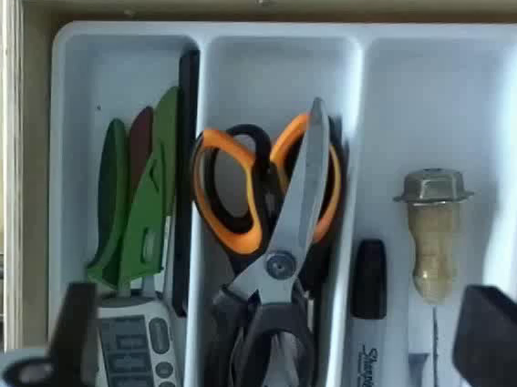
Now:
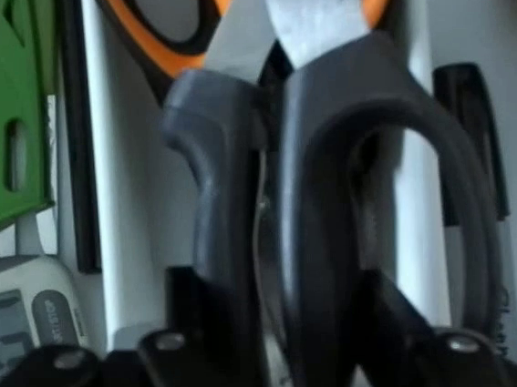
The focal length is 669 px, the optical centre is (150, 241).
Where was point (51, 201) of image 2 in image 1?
[162, 267]
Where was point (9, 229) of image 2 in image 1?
[139, 278]
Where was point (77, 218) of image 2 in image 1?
[174, 279]
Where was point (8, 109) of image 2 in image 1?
[145, 222]
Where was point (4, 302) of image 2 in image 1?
[134, 319]
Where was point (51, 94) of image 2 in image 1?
[168, 215]
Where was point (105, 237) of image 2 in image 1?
[190, 306]
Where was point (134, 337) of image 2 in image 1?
[197, 352]
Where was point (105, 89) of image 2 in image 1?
[198, 239]
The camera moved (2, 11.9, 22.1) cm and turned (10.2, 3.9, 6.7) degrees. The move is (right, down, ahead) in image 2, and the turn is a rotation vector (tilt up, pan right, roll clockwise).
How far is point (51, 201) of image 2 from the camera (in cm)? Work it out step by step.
Match in image 1: (162, 267)
Lens distortion: small
Corrected for the turn = (162, 267) rotated by (-10.2, -3.9, -6.7) degrees = (126, 389)
Disparity in y = 389 - 201 = 188 px
Pixels from centre = 389 - 241 = 148 px
Depth = (focal length * move down - pixels from centre * move ahead) / disparity = (669 * 11.9 - 148 * 22.1) / 188 = (7961.1 - 3270.8) / 188 = 4690.3 / 188 = 24.9 cm
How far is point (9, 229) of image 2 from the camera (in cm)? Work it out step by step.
Match in image 1: (139, 278)
Lens distortion: small
Corrected for the turn = (139, 278) rotated by (-10.2, -3.9, -6.7) degrees = (104, 404)
Disparity in y = 404 - 229 = 175 px
Pixels from centre = 404 - 241 = 163 px
Depth = (focal length * move down - pixels from centre * move ahead) / disparity = (669 * 11.9 - 163 * 22.1) / 175 = (7961.1 - 3602.3) / 175 = 4358.8 / 175 = 24.9 cm
